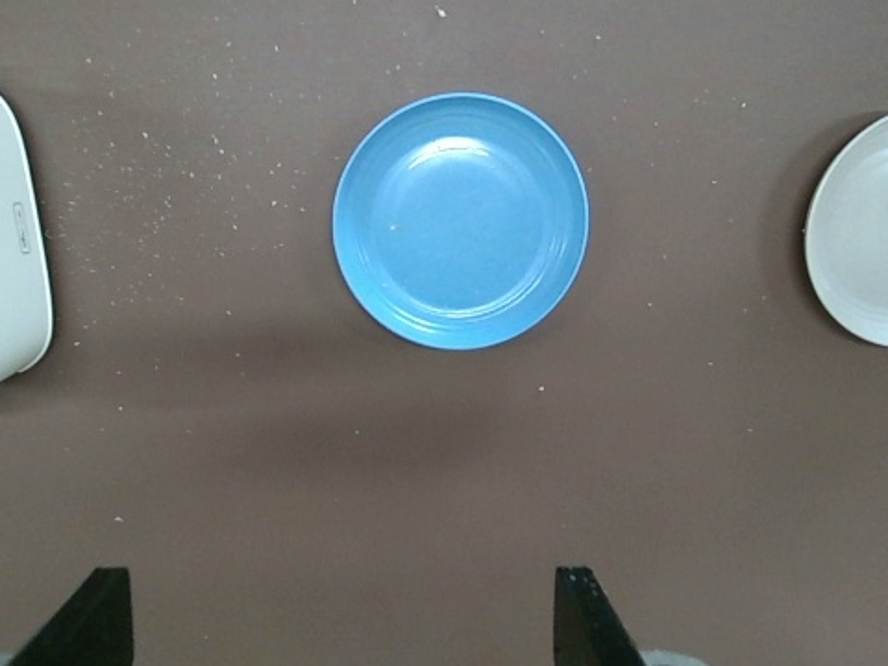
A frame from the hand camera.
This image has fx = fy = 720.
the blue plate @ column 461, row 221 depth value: 57 centimetres
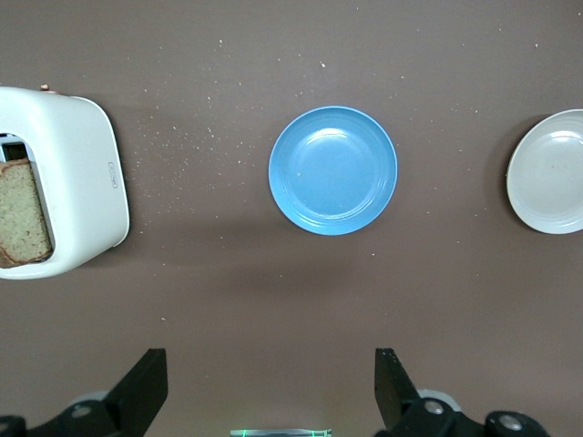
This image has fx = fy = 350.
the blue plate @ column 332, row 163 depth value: 56 centimetres
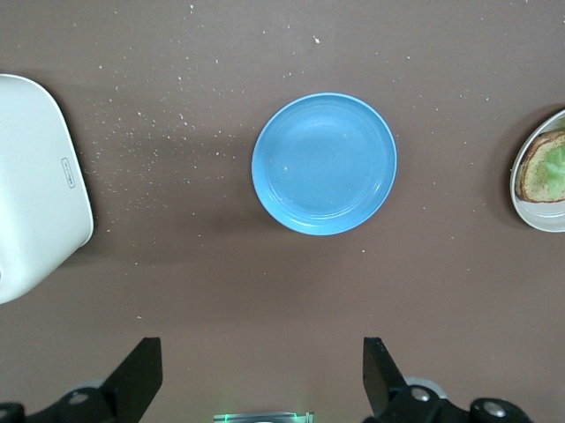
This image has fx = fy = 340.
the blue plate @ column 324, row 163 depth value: 48 centimetres
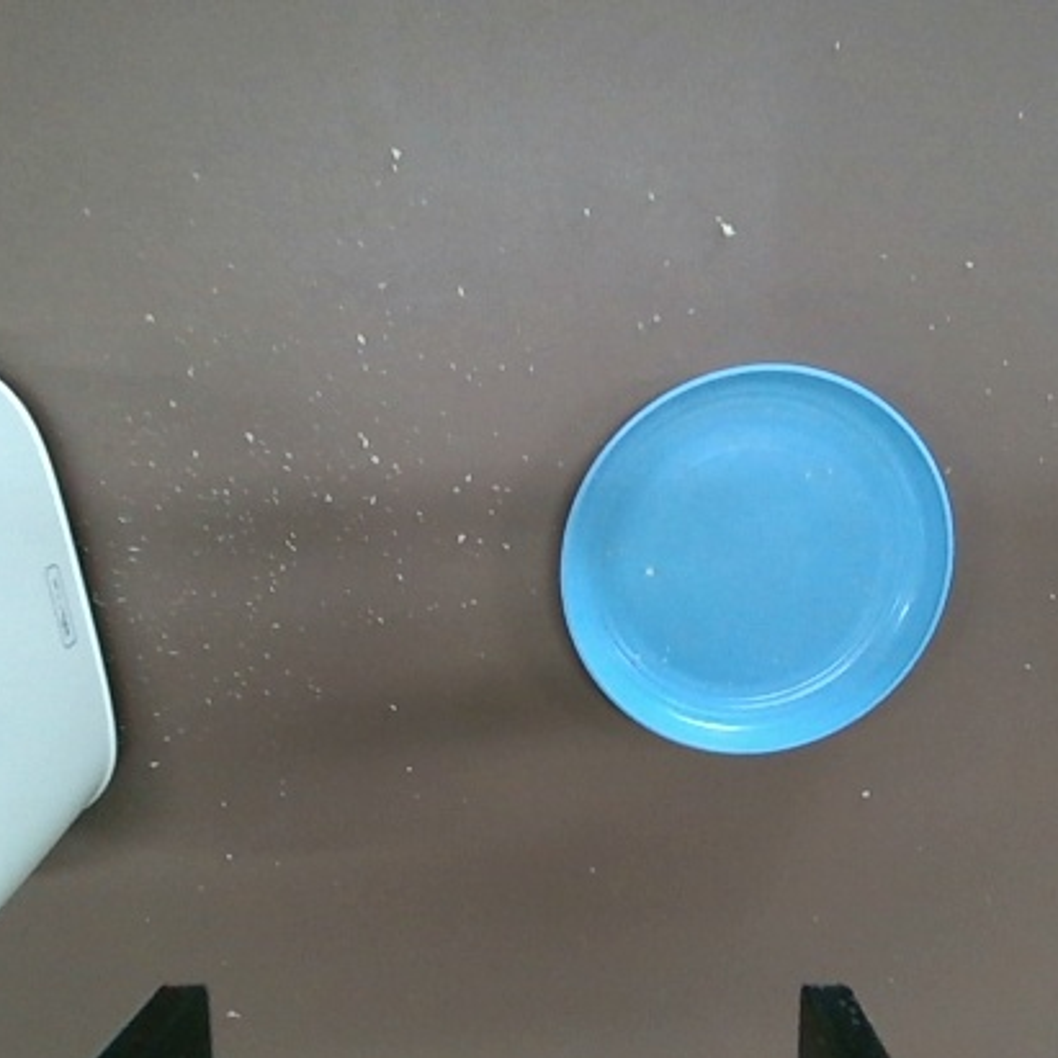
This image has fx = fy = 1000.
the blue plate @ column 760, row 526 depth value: 51 centimetres
